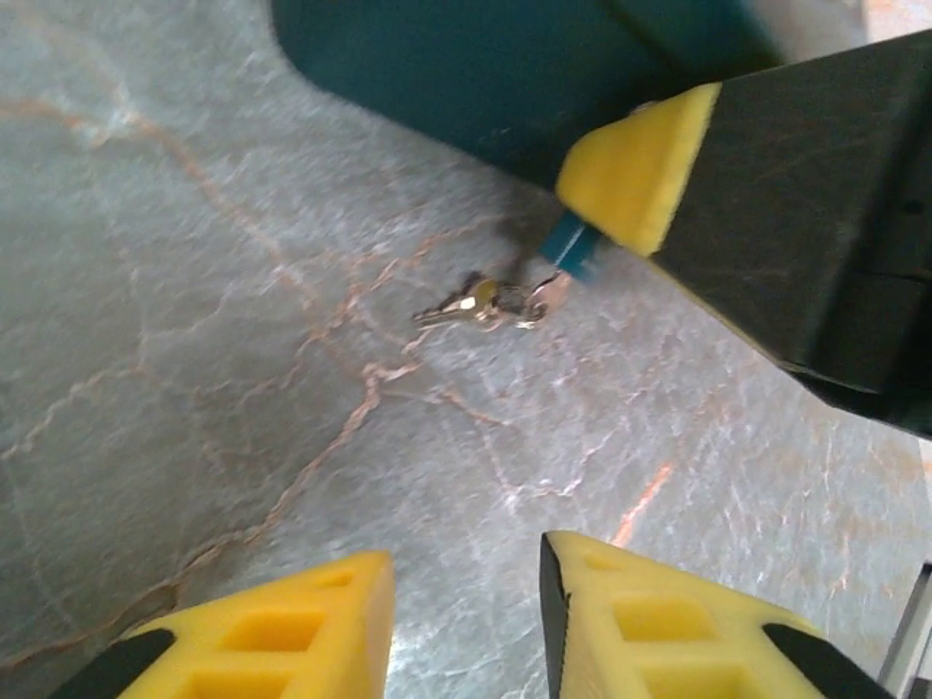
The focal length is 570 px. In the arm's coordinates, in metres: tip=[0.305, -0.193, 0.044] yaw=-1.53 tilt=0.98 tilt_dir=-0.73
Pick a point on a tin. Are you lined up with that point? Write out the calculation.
Tin: at (466, 73)
Spot straight below the gripper: (349, 543)
Error right in the picture: about 0.009 m
Error up in the picture: about 0.097 m
Picture right, in the arm's axes = (cos(yaw), sin(yaw)) = (cos(-1.53), sin(-1.53)) = (0.041, -0.999)
Picture up, in the arm's axes = (-sin(yaw), cos(yaw)) = (0.999, 0.041)
Move = error right * picture right + error up * picture up = 0.009 * (0.041, -0.999) + 0.097 * (0.999, 0.041) = (0.097, -0.005) m
New position = tip + move = (0.305, -0.193) + (0.097, -0.005) = (0.402, -0.198) m
Distance to move = sqrt(0.097^2 + (-0.005)^2) = 0.097 m
Lined up (within 0.02 m)? 0.097 >= 0.02, so no
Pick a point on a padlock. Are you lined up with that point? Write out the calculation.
Padlock: at (571, 251)
Spot straight below the gripper: (349, 543)
Error right in the picture: about 0.048 m
Error up in the picture: about 0.067 m
Picture right, in the arm's axes = (cos(yaw), sin(yaw)) = (cos(-1.53), sin(-1.53)) = (0.041, -0.999)
Picture up, in the arm's axes = (-sin(yaw), cos(yaw)) = (0.999, 0.041)
Move = error right * picture right + error up * picture up = 0.048 * (0.041, -0.999) + 0.067 * (0.999, 0.041) = (0.069, -0.045) m
New position = tip + move = (0.305, -0.193) + (0.069, -0.045) = (0.374, -0.238) m
Distance to move = sqrt(0.069^2 + (-0.045)^2) = 0.082 m
Lined up (within 0.02 m)? 0.082 >= 0.02, so no
